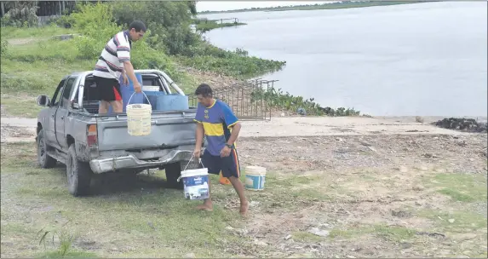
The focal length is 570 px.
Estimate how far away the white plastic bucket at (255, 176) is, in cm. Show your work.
Opposite edges: (255, 165), (255, 190)
Actual size ≈ 36.4 cm
Size in pixels = 190 − 165 = 25 px
Distance = focal length × actual size / size in pixels = 570 × 36.4 / 25 = 829.9 cm
